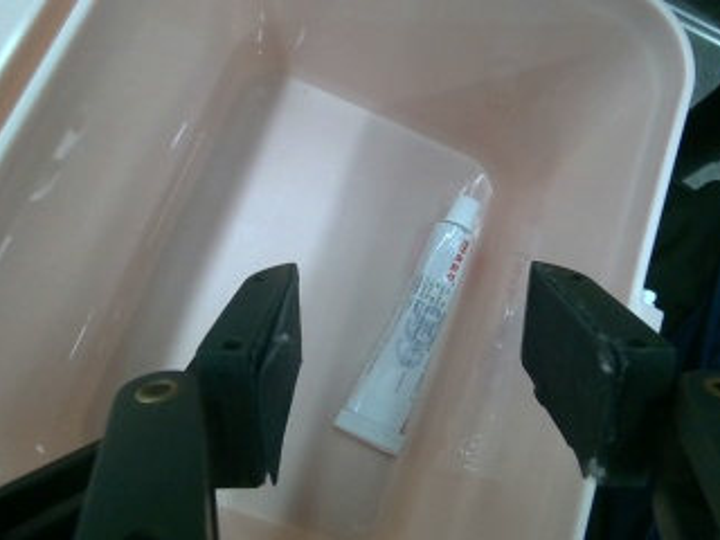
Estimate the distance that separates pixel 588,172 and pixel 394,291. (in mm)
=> About 107mm.
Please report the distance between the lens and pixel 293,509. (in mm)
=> About 227mm.
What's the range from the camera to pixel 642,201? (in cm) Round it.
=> About 14cm.
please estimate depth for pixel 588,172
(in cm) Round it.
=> About 18cm.
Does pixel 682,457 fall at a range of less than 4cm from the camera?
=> No.
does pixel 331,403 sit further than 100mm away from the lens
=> Yes.
